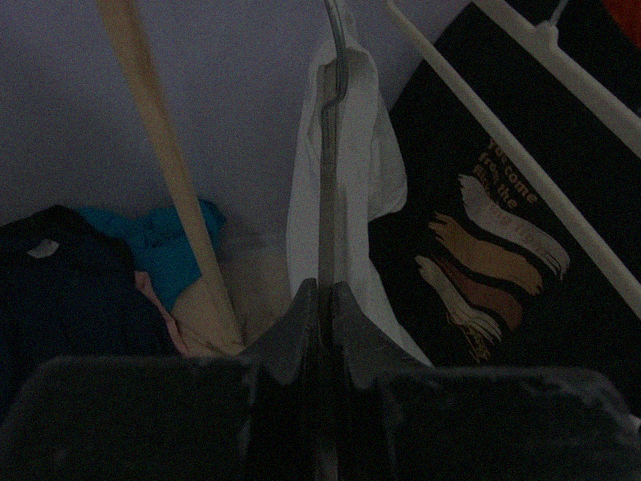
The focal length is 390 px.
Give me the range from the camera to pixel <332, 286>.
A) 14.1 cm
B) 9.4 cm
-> A
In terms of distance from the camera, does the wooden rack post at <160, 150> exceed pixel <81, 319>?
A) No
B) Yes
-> A
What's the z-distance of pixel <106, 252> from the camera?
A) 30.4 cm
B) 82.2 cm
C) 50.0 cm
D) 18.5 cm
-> C
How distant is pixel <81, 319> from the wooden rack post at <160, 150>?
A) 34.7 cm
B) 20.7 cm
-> A
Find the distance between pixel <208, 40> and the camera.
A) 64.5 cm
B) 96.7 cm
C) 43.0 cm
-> C
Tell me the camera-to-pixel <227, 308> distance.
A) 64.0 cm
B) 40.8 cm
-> B
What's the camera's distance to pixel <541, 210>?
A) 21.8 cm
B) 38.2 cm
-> B
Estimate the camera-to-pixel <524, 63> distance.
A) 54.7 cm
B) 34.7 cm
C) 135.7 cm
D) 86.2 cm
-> B
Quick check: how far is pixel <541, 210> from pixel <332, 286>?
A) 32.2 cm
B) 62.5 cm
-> A
